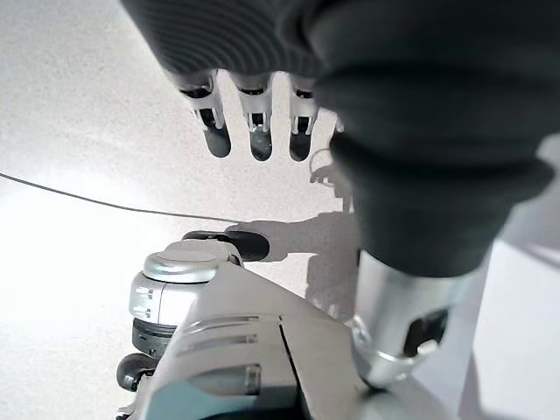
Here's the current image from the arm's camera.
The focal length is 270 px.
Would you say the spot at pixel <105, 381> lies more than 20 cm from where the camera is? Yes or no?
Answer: yes
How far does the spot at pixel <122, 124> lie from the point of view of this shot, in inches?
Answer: About 22.5 in from the camera.
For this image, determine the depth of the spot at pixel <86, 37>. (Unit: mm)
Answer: It's 558 mm away.
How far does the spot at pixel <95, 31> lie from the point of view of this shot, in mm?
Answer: Roughly 561 mm from the viewpoint.
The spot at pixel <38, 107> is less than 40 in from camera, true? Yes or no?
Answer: yes
